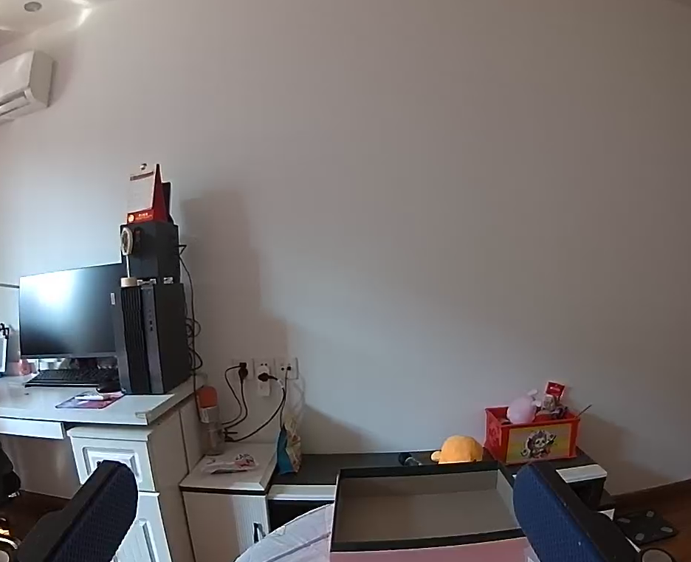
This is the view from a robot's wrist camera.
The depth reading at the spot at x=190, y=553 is 1.31 metres.
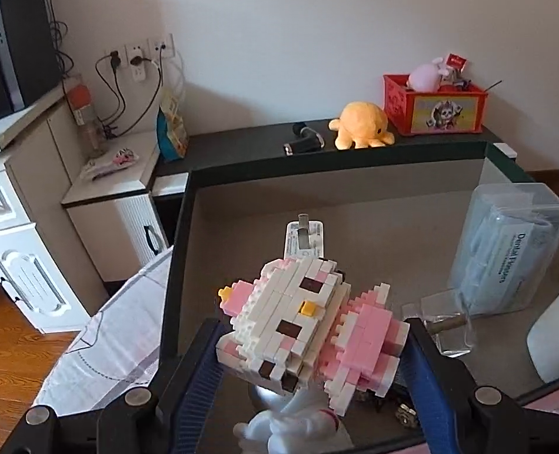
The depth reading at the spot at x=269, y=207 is 0.32 metres.
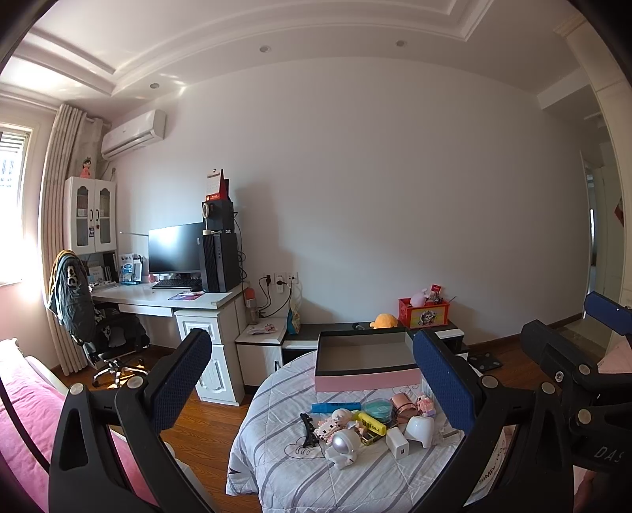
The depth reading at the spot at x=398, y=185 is 1.62 metres.
